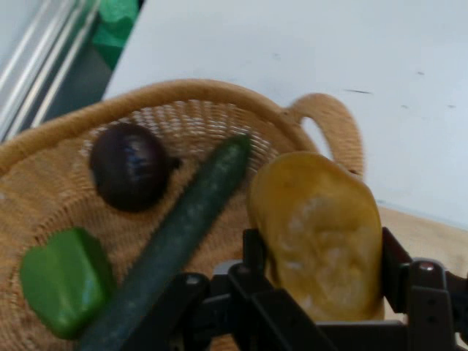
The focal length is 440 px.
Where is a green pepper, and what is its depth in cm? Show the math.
Location: (64, 281)
Edges: (35, 311), (101, 245)
Apparent size = √((101 − 35)² + (311 − 245)²) = 93 px
True size ≈ 7.9 cm
Depth = focal length × true size ÷ apparent size = 440 × 7.9 ÷ 93 = 37.4 cm
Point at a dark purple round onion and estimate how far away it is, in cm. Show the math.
Location: (130, 167)
Edges: (97, 139), (161, 196)
Apparent size = √((161 − 97)² + (196 − 139)²) = 86 px
True size ≈ 7.5 cm
Depth = focal length × true size ÷ apparent size = 440 × 7.5 ÷ 86 = 38.4 cm
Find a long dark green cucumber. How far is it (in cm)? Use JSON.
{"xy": [183, 241], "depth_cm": 36.5}
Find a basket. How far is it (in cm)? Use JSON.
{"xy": [44, 189], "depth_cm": 43.2}
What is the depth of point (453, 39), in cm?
45.9
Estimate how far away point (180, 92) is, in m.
0.413
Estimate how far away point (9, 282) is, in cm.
40.2
